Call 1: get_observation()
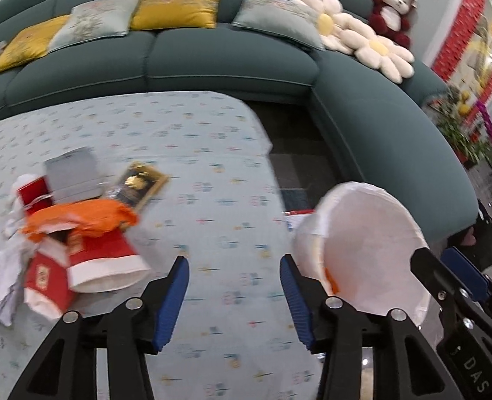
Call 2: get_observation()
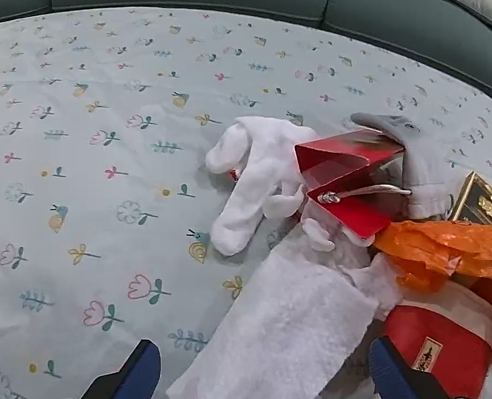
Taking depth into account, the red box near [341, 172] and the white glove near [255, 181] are 5 centimeters apart.
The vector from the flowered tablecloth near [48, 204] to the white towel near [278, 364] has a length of 18 centimeters.
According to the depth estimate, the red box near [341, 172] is 17 centimeters from the camera.
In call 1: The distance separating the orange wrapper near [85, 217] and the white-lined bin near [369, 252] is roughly 48 centimeters.
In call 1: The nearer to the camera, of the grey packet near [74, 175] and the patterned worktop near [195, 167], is the grey packet.
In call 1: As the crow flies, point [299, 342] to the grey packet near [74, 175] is 34 centimeters.
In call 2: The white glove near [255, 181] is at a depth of 20 centimeters.
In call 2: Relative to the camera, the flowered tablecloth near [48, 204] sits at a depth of 19 centimeters.
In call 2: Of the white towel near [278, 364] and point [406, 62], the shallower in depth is the white towel near [278, 364].
